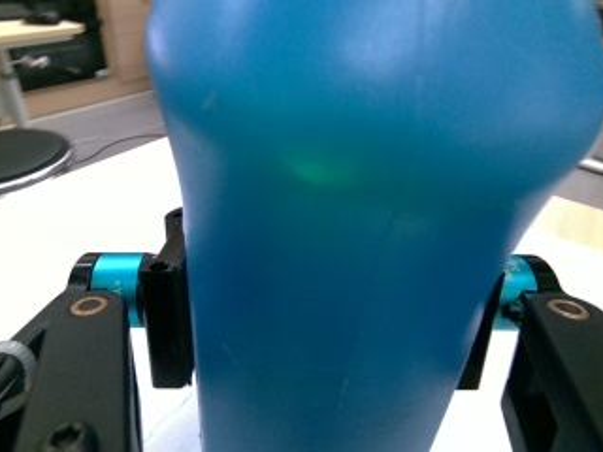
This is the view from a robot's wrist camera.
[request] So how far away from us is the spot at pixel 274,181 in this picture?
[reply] 0.048 metres
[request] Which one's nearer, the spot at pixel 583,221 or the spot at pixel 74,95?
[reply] the spot at pixel 583,221
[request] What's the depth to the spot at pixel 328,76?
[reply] 0.043 metres
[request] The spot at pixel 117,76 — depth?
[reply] 2.353 metres
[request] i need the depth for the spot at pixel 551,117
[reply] 0.047 metres
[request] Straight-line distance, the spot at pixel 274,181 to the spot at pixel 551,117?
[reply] 0.031 metres
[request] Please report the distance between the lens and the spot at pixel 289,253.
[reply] 0.054 metres
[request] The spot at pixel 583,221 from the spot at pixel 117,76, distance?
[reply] 2.545 metres
